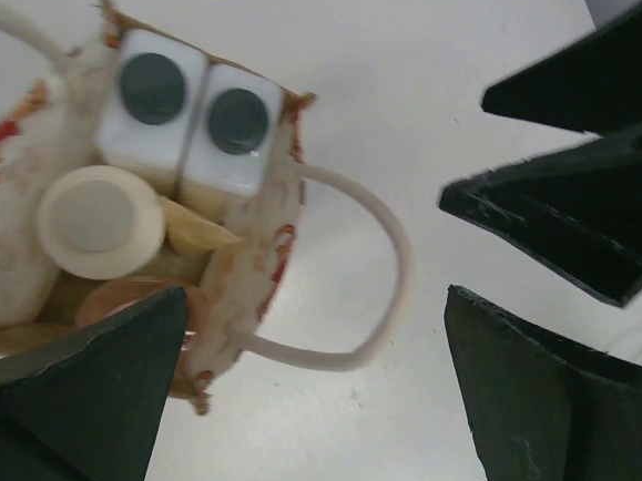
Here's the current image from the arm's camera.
- Quick sanity check: the point at <230, 390> more than 90 cm out from the camera?
- no
- need distance the point at <139, 406> to the point at <279, 337>
Use a full sentence.
- distance from the point at <139, 406> to the point at <279, 337> is roughly 31.1 cm
- Which is closer to the camera if you compare the point at <139, 406> and the point at <413, 461>? Use a full sentence.
- Between the point at <413, 461> and the point at <139, 406>, the nearer to the camera turns out to be the point at <139, 406>.
- Range to the point at <279, 337>? Use a full sentence.
- The z-distance from the camera to the point at <279, 337> is 41.6 cm.
- How far is the point at <519, 354> from where the picture was taken? Use a full sentence.
- Relative to the camera, the point at <519, 354> sits at a depth of 9.4 cm.
- The point at <389, 89> or the point at <72, 72>: which one is farther away from the camera? Use a full sentence.
- In terms of distance to the camera, between the point at <389, 89> and the point at <72, 72> the larger belongs to the point at <389, 89>.
- If you stretched a string from the point at <230, 390> straight to the point at <519, 354>, how long would it be? Use a full sentence.
- The straight-line distance between the point at <230, 390> and the point at <519, 354> is 34.5 cm.
- Could you tell me how far apart the point at <389, 89> and the point at <413, 461> really are? Use a full sentence.
- distance from the point at <389, 89> to the point at <413, 461> is roughly 40.0 cm
